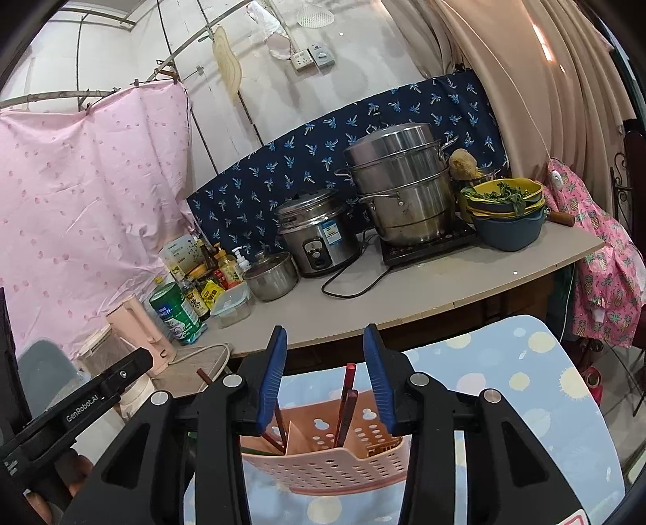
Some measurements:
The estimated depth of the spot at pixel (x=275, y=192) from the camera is 103.1 centimeters.
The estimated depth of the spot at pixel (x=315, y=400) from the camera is 42.9 centimeters.
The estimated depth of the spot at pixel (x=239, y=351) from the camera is 62.9 centimeters.
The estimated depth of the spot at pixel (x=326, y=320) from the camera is 60.5 centimeters.
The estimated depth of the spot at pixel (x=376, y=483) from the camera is 22.7 centimeters.
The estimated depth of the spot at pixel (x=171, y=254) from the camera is 97.5 centimeters.
